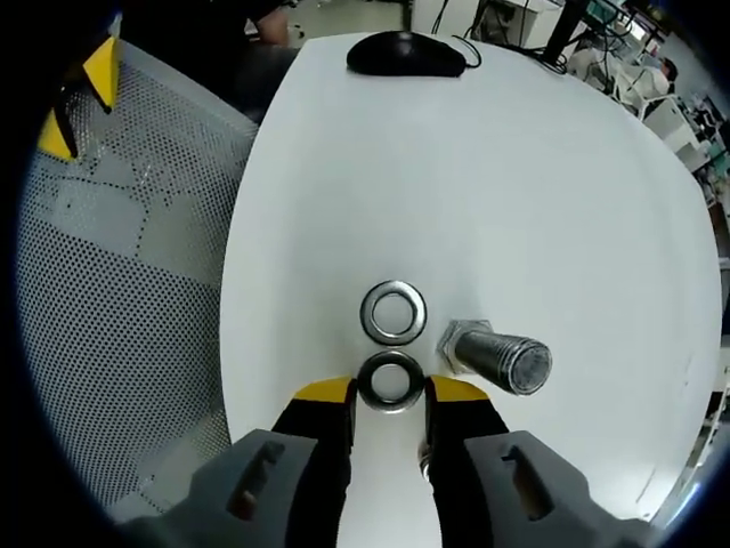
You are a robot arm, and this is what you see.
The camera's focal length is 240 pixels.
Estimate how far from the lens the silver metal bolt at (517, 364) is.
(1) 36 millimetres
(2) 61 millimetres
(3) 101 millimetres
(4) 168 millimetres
2
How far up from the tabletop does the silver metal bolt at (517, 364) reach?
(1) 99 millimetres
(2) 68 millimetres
2
